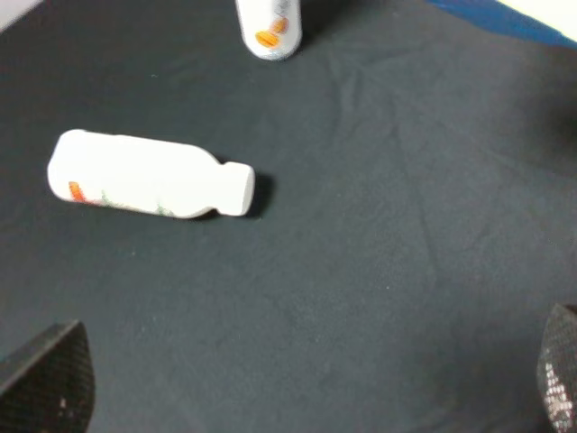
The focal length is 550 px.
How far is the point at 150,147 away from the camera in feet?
1.390

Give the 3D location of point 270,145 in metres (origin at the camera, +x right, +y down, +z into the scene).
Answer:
(-0.015, -0.059, 0.472)

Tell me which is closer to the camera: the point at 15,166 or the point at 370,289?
the point at 370,289

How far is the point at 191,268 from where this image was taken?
43.3 cm

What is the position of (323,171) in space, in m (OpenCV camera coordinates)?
(0.030, -0.035, 0.459)

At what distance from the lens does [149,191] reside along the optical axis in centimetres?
41.5

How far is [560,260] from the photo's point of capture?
0.417m

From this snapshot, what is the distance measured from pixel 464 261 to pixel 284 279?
139 mm

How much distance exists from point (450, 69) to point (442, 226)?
15.0cm

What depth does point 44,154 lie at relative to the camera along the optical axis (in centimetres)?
48.1

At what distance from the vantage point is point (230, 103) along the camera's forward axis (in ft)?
1.608

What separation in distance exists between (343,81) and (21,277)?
0.315 m

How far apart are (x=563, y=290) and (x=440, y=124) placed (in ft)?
0.536

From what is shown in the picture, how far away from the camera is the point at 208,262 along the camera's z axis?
43.5 cm

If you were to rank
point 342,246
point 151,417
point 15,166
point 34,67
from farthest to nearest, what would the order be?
1. point 34,67
2. point 15,166
3. point 342,246
4. point 151,417

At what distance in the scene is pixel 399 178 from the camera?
45.2 centimetres

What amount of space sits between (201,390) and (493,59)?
36.9 cm

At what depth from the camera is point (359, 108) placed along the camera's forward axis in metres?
0.479

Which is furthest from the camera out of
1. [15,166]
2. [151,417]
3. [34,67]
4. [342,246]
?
[34,67]

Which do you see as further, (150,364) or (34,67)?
(34,67)

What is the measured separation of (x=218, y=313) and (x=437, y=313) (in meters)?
0.164

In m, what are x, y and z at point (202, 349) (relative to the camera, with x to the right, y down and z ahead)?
(-0.064, 0.101, 0.409)

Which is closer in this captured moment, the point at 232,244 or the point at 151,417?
the point at 151,417
